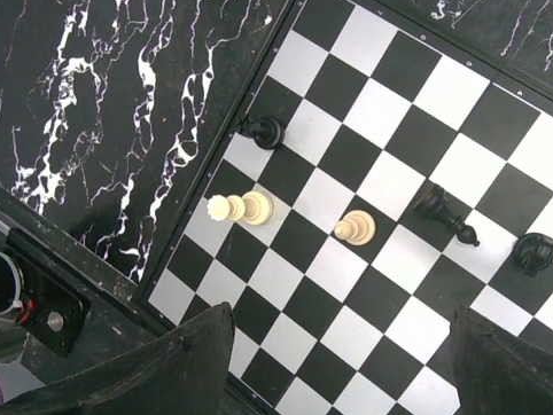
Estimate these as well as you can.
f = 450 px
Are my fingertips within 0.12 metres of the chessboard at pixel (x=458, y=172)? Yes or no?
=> No
